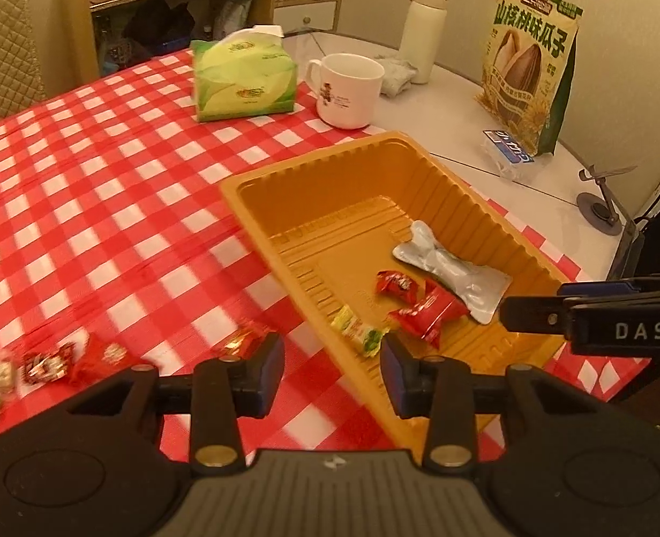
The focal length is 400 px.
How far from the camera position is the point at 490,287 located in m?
0.34

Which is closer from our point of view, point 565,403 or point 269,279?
point 565,403

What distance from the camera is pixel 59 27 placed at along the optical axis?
0.91m

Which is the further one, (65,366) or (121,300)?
(121,300)

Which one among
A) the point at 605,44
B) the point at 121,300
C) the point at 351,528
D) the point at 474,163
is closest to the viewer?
the point at 351,528

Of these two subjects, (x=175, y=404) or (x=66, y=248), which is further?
(x=66, y=248)

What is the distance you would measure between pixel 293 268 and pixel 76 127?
1.289 feet

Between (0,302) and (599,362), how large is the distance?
1.978 ft

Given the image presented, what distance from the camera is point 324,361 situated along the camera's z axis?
31.3cm

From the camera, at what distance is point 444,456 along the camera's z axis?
0.201 ft

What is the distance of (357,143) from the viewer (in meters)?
0.39

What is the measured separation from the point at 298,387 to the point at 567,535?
0.27 meters

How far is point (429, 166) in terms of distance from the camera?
0.39 m

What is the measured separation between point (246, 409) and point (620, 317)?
13.6 centimetres

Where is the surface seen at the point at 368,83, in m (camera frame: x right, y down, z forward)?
(0.048, -0.229, 0.459)

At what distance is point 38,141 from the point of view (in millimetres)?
431

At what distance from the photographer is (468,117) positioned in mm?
609

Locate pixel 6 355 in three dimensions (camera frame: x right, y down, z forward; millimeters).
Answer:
(-275, 79, 252)

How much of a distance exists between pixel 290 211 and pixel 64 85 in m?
1.28

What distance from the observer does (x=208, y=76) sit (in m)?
0.44

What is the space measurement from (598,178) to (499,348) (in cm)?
34.4

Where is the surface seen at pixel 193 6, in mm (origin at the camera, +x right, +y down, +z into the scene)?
(-500, -934, 1153)

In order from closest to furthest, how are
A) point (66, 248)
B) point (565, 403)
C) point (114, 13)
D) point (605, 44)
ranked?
point (565, 403) < point (66, 248) < point (605, 44) < point (114, 13)
